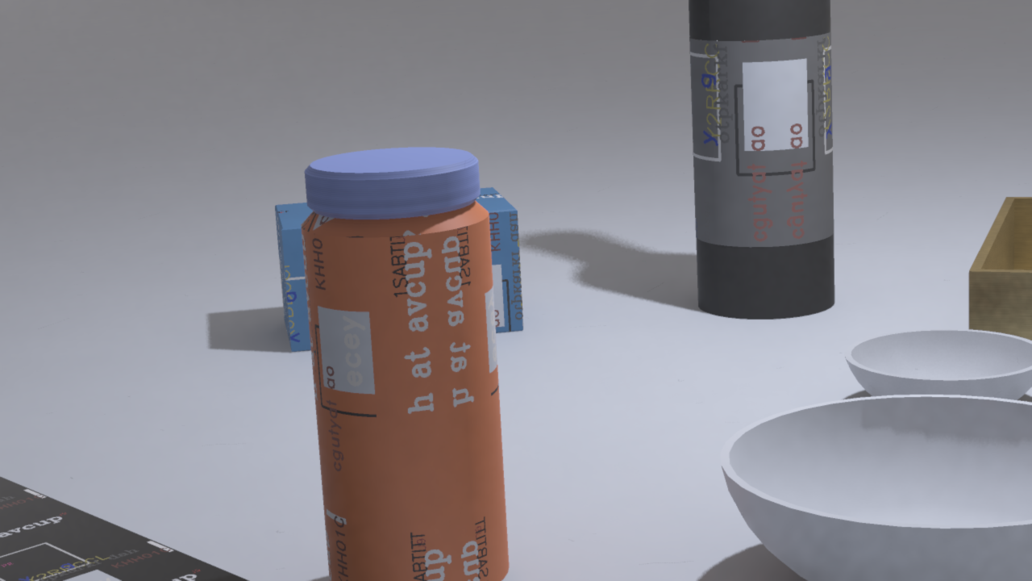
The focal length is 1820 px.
(1) Checking: how far is the bowl @ (942, 362) from my camera right now?
Solution: 837 millimeters
(2) Guess how far the jar @ (405, 366) is from the lens.
Solution: 585 millimeters
(3) Is the point at (505, 420) further away from the camera than the point at (925, 574)? Reply YES or NO.
Solution: YES
(4) Give the depth of the point at (139, 168) relative to the camera.
Solution: 1667 millimeters
(5) How far does the point at (655, 22) lie from the point of view of this shot?
Solution: 2981 millimeters
(6) Depth ordering question: the point at (34, 110) in front of the point at (172, 143) relative to the camera? Reply YES or NO.
Solution: NO
(7) If you stretched a string from the point at (655, 22) straight to the jar @ (405, 366), how long would it be?
Solution: 2454 millimeters
